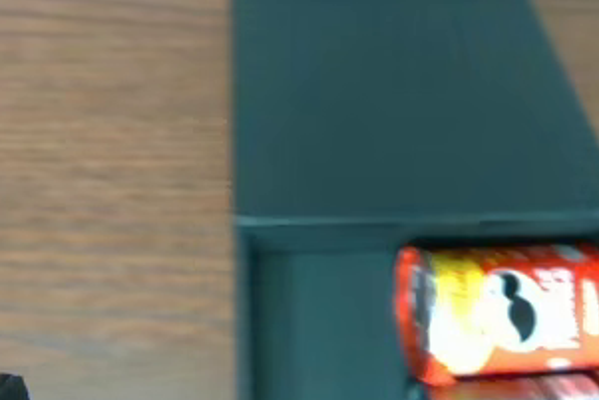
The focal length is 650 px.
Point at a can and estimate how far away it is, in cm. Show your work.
Pixel: (508, 311)
Opposite edges: (509, 248), (511, 373)
Size in pixels = √((511 - 509)² + (373 - 248)²) = 125 px
Actual size ≈ 6.3 cm
Depth = focal length · actual size / size in pixels = 650 · 6.3 / 125 = 32.8 cm
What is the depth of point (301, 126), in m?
0.337
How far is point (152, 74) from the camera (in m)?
0.393
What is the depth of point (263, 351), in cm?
36.3
